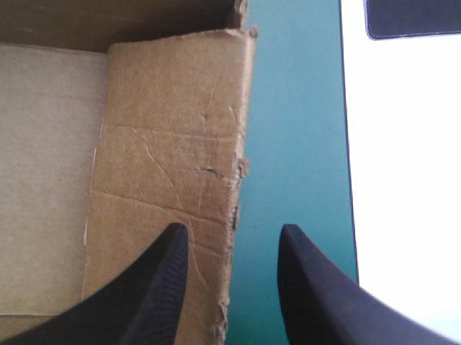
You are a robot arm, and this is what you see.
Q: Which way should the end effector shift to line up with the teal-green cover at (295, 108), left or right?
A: right
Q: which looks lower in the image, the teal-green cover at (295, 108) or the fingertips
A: the fingertips
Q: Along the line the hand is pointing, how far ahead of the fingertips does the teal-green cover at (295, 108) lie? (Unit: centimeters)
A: ~14.2 centimeters
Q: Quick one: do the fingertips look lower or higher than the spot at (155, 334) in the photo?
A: higher
